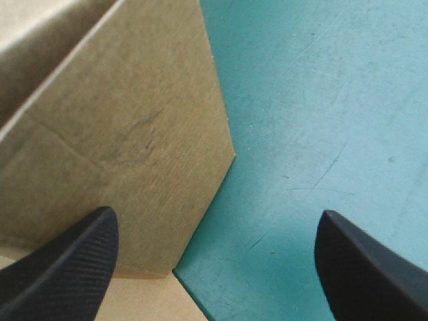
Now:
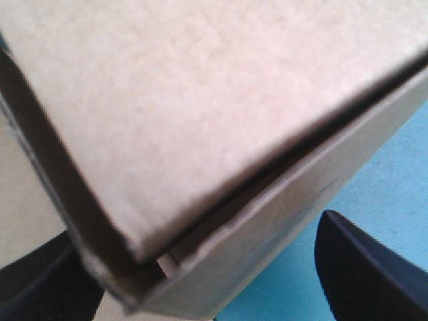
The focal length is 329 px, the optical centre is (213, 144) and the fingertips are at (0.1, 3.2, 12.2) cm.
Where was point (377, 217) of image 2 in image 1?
[272, 169]
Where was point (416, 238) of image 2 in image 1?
[306, 177]
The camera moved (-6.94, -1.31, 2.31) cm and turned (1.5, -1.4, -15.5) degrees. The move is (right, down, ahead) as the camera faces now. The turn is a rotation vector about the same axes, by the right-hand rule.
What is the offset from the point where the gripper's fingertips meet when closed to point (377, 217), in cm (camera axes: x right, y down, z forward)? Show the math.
Match in image 1: (272, 169)
Lens distortion: small
With the camera's turn undone = (272, 169) rotated by (-1.5, 1.4, 15.5) degrees = (270, 194)
Disparity in x = 270 - 377 = -107 px
Pixels from centre = 270 - 213 = 57 px
Depth = (focal length * move right - pixels from centre * move ahead) / disparity = (329 * (-6.94) - 57 * 2.31) / (-107) = (-2283.26 - 131.67) / (-107) = -2414.93 / (-107) = 22.6 cm
Right of the camera = (x - centre x) * depth / focal length = (377 - 213) * 22.6 / 329 = 11.3 cm
Down from the camera = (y - centre y) * depth / focal length = (217 - 144) * 22.6 / 329 = 5.0 cm
From the fingertips = (right, down, depth) - fingertips = (11.3, 5.0, 22.6) - (0.1, 3.2, 12.2) = (11.2, 1.8, 10.4) cm
Between the fingers? no
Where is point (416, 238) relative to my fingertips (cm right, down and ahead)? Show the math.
Match in image 1: (306, 177)
Lens distortion: small
With the camera's turn undone = (306, 177) rotated by (-1.5, 1.4, 15.5) degrees = (301, 211)
Disparity in x = 301 - 416 = -115 px
Pixels from centre = 301 - 213 = 88 px
Depth = (focal length * move right - pixels from centre * move ahead) / disparity = (329 * (-6.94) - 88 * 2.31) / (-115) = (-2283.26 - 203.28) / (-115) = -2486.54 / (-115) = 21.6 cm
Right of the camera = (x - centre x) * depth / focal length = (416 - 213) * 21.6 / 329 = 13.3 cm
Down from the camera = (y - centre y) * depth / focal length = (238 - 144) * 21.6 / 329 = 6.2 cm
From the fingertips = (right, down, depth) - fingertips = (13.3, 6.2, 21.6) - (0.1, 3.2, 12.2) = (13.2, 3.0, 9.4) cm
Between the fingers? no
